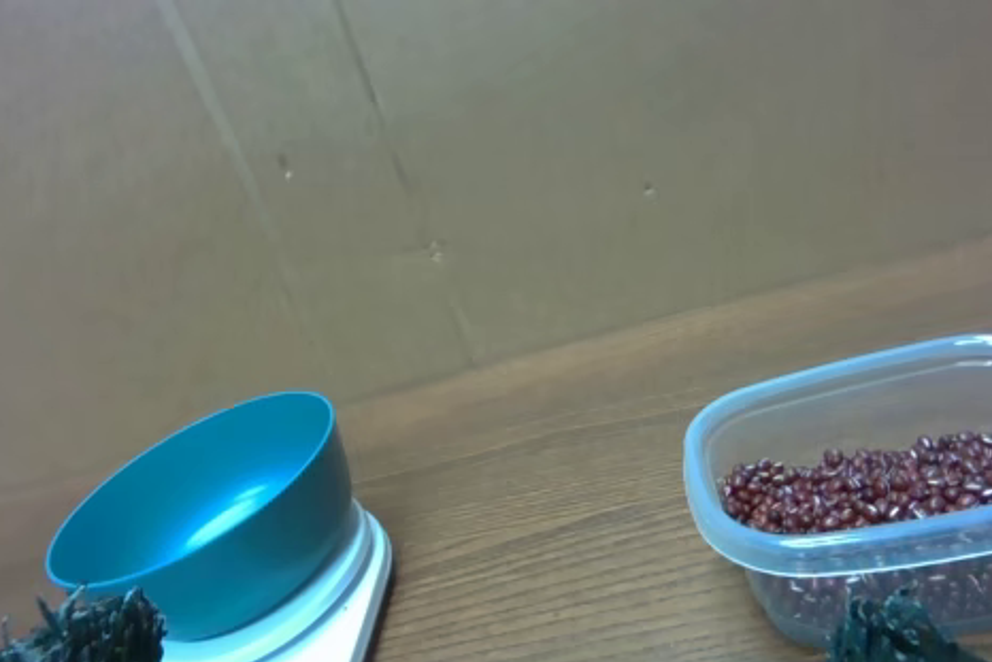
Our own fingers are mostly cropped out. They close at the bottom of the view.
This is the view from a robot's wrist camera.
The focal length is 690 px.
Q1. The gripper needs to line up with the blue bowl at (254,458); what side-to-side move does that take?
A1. left 16.7 centimetres

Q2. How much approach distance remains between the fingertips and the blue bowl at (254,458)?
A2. 32.4 centimetres

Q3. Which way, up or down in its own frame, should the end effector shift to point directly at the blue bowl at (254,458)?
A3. down

